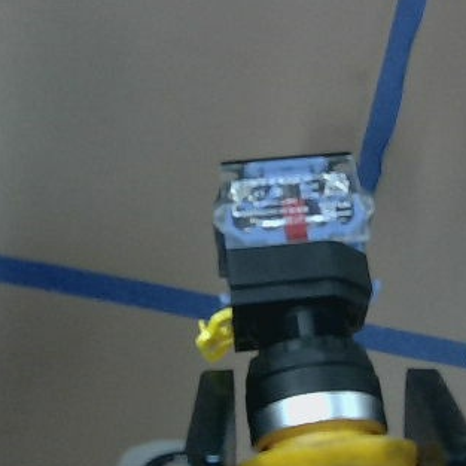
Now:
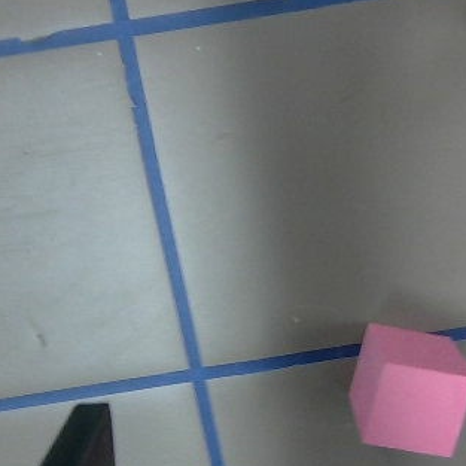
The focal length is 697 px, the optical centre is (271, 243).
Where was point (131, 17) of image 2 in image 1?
out of view
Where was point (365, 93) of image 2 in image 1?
[19, 435]
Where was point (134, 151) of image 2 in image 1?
out of view
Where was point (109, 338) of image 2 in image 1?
out of view
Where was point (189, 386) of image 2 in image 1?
out of view
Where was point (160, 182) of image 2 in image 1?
out of view
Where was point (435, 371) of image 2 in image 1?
out of view
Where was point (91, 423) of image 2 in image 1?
on the gripper
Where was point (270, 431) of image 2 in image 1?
out of view
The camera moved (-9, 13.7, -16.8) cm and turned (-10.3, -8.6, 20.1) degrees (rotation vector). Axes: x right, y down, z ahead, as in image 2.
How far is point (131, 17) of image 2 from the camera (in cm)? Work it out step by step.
Match in image 1: out of view, so can't triangulate
Depth ≈ 41.6 cm
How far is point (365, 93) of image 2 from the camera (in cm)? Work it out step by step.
Match in image 1: (19, 435)
Lens distortion: small
Corrected for the turn = (19, 435) rotated by (10.3, 8.6, -20.1) degrees = (191, 354)
Parallax in y = 354 − 93 = 261 px
Pixels from centre = 354 − 243 = 111 px
Depth = (focal length × move down − pixels from centre × move ahead) / parallax = (697 × 13.7 − 111 × (-16.8)) / 261 = (9548.9 − (-1864.8)) / 261 = 11413.7 / 261 = 43.7 cm
